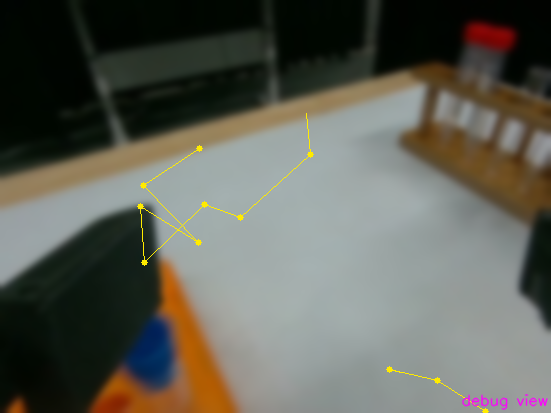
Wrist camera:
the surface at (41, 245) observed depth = 31 cm
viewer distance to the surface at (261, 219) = 32 cm
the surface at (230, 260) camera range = 28 cm
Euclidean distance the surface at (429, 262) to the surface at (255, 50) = 172 cm
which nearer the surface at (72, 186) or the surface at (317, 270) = the surface at (317, 270)
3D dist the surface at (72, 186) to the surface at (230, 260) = 19 cm
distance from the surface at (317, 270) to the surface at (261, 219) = 7 cm
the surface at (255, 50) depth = 179 cm
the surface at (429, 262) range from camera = 27 cm
